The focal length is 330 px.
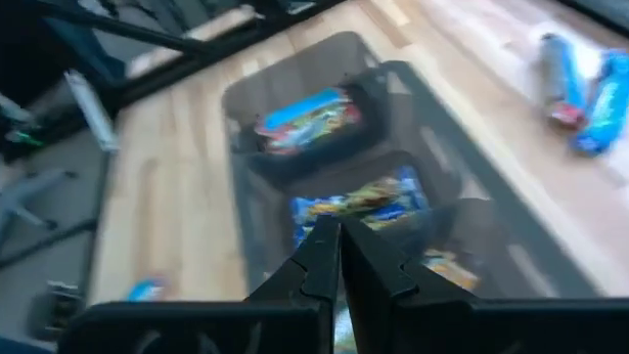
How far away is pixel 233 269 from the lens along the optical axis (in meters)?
0.38

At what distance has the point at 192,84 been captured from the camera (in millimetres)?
642

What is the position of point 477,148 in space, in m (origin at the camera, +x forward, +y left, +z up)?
(0.367, -0.179, 0.031)

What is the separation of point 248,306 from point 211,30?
82.3 centimetres

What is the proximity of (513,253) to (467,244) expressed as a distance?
3.8cm

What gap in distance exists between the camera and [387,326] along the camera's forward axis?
64 millimetres

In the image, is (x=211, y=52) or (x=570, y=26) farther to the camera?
(x=211, y=52)

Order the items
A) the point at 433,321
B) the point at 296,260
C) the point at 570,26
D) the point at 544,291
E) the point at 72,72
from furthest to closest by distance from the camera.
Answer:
the point at 72,72
the point at 570,26
the point at 544,291
the point at 296,260
the point at 433,321

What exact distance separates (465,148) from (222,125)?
1.191 feet

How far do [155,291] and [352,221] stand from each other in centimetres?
36.2

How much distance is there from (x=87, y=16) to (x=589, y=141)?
2.331 feet

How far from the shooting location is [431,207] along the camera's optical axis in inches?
13.15

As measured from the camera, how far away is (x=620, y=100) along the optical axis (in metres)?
0.32

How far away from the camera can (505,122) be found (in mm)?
374

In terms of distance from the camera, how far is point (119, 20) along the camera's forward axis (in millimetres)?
561

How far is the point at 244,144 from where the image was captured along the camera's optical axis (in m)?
0.48

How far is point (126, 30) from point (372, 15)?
0.43 metres

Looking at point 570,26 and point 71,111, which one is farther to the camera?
point 71,111

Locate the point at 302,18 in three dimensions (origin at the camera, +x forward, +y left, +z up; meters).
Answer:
(0.636, 0.024, 0.302)

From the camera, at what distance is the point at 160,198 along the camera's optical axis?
0.49 meters

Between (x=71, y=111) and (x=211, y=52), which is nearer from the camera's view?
(x=211, y=52)

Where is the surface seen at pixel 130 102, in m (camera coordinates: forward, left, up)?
(0.676, 0.376, 0.151)

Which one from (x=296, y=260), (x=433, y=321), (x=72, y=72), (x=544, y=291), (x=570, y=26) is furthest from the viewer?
(x=72, y=72)
